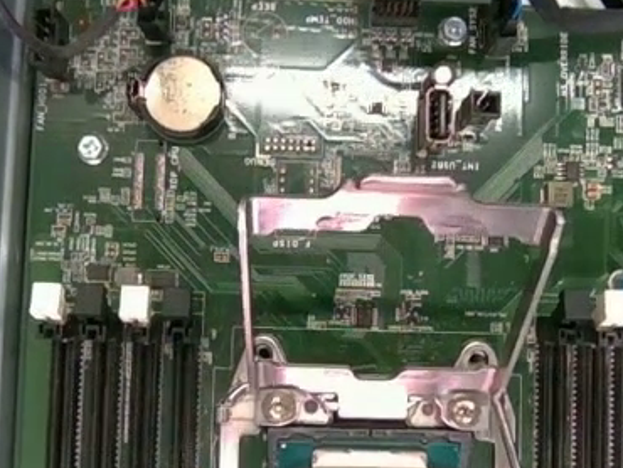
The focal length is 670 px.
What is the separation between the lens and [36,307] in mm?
155

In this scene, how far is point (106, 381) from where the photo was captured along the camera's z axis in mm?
167

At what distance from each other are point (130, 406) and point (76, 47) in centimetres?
8.9

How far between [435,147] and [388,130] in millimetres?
14

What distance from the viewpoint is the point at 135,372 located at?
6.59 inches

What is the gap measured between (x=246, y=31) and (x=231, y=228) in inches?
2.09

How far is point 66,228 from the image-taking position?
175 millimetres

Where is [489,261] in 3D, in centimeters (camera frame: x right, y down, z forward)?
(4.7, 0.7, 17.5)

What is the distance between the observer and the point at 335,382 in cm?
16.5

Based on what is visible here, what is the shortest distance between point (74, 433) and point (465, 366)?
100mm

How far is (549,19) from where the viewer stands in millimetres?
166

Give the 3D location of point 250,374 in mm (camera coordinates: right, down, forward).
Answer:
(-15, 35, 165)

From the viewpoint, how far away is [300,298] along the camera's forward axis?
6.83 inches

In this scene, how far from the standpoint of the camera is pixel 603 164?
7.03 inches

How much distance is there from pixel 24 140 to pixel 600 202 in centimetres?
15.2

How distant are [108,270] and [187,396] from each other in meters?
0.038

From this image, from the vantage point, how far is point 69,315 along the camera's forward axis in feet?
0.533

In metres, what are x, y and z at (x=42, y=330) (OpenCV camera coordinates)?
(-0.065, 0.024, 0.162)
